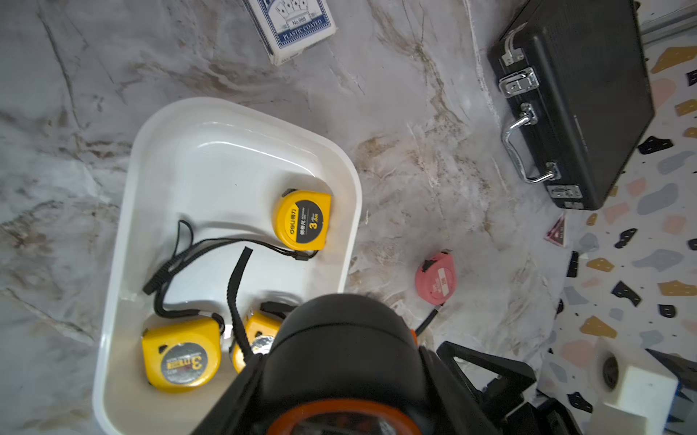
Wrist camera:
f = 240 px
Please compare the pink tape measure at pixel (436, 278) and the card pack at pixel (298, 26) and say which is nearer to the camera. the card pack
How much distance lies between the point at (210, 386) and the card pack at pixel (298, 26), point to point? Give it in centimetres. Around 32.0 centimetres.
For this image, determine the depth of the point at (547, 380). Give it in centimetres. About 56.1 centimetres from the camera.
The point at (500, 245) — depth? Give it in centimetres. Maybe 39.8 centimetres.
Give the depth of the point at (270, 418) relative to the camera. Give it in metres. The point at (270, 418) sits about 0.064 metres away.
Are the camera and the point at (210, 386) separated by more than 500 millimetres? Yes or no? No
